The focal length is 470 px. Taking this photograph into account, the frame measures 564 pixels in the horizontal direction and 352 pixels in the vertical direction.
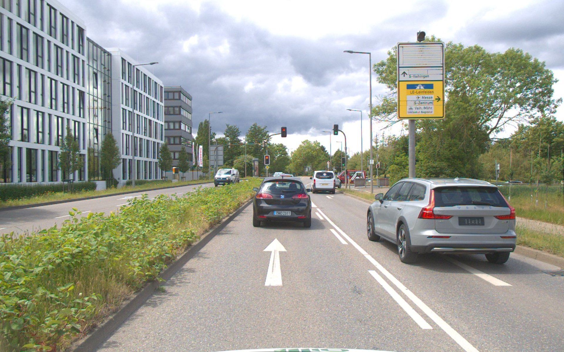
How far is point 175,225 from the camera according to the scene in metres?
9.73

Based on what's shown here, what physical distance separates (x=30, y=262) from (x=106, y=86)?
69148 millimetres

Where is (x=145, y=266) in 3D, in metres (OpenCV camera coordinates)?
(-1.80, 1.13, 6.02)

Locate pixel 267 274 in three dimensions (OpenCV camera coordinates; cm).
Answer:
(-30, 147, 724)

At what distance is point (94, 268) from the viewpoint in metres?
5.20

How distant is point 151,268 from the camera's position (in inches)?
239

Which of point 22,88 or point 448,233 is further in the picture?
point 22,88

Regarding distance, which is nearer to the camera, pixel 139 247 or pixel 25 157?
pixel 139 247

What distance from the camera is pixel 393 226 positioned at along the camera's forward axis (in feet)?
31.0

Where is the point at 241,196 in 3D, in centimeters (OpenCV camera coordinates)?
(-217, 111, 2303)

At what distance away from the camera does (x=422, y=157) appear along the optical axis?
3872cm

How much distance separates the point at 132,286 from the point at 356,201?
22.6 metres

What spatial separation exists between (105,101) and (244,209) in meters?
55.0

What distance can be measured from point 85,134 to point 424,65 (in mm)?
45184

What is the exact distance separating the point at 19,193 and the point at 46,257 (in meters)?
40.4

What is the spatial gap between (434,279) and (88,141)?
56.2 metres

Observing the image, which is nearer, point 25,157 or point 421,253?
point 421,253

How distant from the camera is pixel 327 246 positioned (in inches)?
403

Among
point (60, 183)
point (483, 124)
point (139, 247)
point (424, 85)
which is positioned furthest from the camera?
point (60, 183)

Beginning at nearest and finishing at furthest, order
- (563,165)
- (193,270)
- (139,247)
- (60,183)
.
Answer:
1. (139,247)
2. (193,270)
3. (563,165)
4. (60,183)

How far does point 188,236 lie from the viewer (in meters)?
8.89

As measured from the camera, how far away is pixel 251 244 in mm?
10484

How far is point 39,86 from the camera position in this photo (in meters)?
45.4
